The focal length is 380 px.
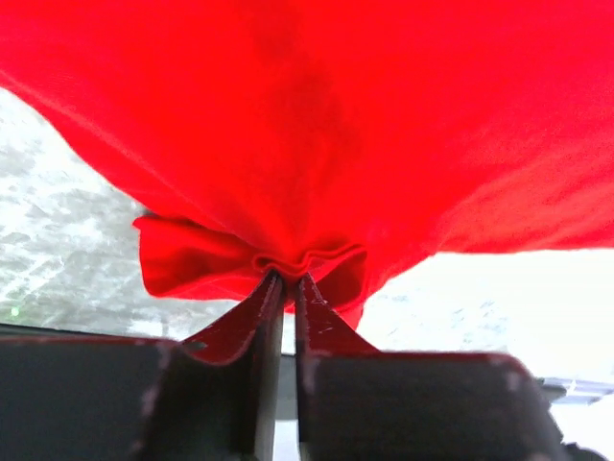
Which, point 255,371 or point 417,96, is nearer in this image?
point 255,371

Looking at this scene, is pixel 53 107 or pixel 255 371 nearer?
pixel 255 371

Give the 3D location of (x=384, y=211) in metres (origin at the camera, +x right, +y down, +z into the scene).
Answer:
(0.044, -0.012, 0.210)

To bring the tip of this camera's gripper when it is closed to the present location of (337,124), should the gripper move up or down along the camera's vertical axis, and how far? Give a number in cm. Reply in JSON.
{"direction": "up", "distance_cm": 6.7}

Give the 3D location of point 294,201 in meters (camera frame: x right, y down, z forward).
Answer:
(-0.006, -0.016, 0.186)

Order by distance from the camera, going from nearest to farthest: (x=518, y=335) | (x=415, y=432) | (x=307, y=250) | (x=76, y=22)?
(x=415, y=432)
(x=76, y=22)
(x=307, y=250)
(x=518, y=335)

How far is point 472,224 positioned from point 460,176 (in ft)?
0.155

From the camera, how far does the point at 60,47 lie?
12.8 centimetres

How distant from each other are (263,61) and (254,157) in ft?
0.139

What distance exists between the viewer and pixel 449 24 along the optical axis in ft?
0.483

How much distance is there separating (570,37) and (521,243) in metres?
0.139

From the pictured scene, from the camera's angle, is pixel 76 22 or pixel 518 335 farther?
pixel 518 335

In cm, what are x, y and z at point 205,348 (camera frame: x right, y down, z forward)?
(-1.9, 2.2, 7.3)

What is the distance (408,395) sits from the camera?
3.1cm

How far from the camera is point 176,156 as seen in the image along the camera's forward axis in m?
0.160

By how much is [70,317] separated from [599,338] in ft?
1.832

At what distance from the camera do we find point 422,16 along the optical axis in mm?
143

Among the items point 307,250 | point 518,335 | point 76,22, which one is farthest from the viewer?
point 518,335

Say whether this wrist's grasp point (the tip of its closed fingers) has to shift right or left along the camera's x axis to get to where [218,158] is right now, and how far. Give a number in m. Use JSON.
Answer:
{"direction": "left", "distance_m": 0.033}

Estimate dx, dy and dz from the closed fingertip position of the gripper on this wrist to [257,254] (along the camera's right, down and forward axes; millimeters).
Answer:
(-18, -7, 35)

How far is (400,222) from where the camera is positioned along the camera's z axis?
0.218 metres

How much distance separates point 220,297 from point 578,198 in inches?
9.26

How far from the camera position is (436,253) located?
0.243m

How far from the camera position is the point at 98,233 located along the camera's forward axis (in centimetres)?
18.5

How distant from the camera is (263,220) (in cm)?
18.0

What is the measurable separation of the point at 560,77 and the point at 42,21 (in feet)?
0.705

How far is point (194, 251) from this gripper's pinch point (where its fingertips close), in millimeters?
66
